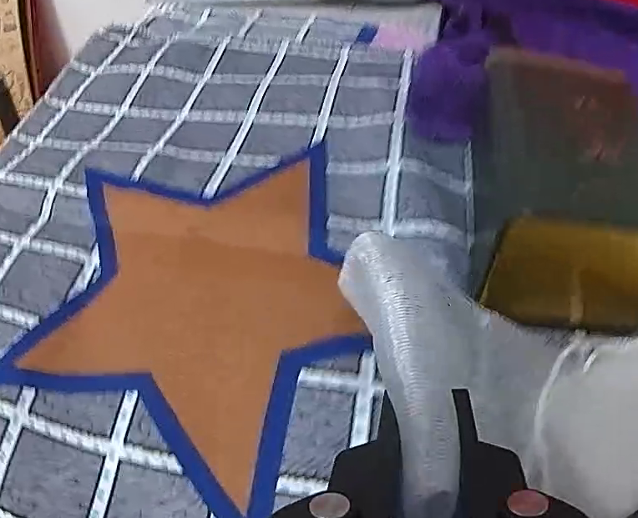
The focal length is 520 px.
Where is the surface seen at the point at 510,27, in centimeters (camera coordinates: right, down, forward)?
(14.4, -18.6, 35.7)

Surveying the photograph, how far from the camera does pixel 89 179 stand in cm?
24.8

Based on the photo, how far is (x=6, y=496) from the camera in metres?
0.15

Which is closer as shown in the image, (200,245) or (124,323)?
(124,323)

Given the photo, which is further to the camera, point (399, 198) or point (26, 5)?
point (26, 5)

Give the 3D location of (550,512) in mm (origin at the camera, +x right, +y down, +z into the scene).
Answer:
(35, 41, 68)

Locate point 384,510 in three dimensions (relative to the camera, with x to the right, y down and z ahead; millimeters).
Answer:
(9, 42, 78)

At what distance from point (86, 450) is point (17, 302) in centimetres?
7.7

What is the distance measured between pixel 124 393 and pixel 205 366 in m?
0.03

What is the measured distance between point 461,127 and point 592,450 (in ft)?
0.61

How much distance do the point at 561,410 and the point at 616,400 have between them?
0.02m

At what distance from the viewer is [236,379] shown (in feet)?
0.59

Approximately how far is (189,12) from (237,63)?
9.8 cm

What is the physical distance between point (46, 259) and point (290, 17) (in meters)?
0.26

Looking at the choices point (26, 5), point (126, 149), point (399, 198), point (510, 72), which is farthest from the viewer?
point (26, 5)

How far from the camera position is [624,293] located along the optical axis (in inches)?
6.57

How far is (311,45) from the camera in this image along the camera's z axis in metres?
0.34

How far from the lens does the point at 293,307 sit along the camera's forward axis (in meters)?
0.20

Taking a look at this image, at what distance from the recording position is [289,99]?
0.29 meters

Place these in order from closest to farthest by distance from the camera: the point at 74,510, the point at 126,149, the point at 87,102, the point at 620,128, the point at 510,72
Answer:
the point at 74,510 → the point at 620,128 → the point at 510,72 → the point at 126,149 → the point at 87,102

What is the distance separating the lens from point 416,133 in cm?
26.6

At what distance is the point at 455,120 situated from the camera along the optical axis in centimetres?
25.6

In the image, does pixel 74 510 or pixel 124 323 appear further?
pixel 124 323
